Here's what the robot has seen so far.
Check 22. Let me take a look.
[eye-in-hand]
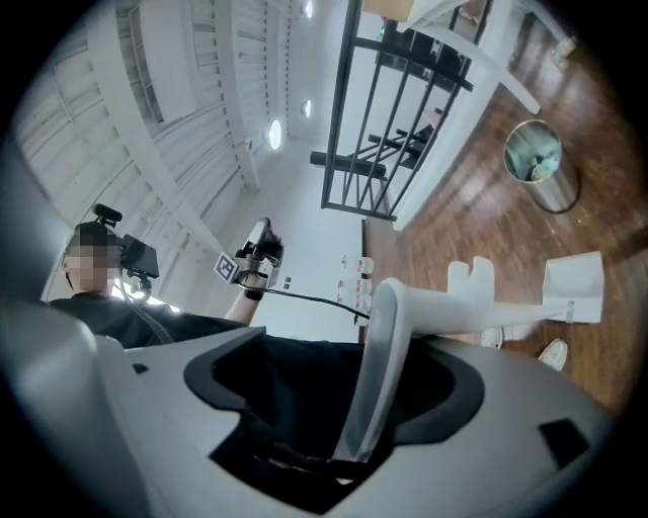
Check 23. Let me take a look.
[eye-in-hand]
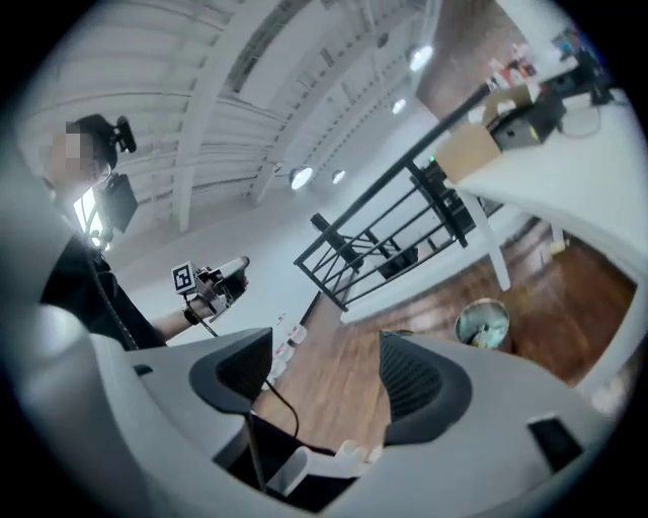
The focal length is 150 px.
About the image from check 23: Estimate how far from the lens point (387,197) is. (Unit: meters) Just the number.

5.44

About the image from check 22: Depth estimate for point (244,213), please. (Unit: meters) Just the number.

3.06

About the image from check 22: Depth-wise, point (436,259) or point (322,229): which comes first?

point (436,259)

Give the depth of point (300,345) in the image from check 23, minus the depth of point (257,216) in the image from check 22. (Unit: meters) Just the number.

-0.89

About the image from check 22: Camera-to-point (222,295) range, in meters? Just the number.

2.26

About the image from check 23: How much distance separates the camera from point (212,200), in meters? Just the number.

2.57

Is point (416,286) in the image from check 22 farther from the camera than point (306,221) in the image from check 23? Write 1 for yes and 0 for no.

0

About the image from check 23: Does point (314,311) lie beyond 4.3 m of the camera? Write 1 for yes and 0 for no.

0

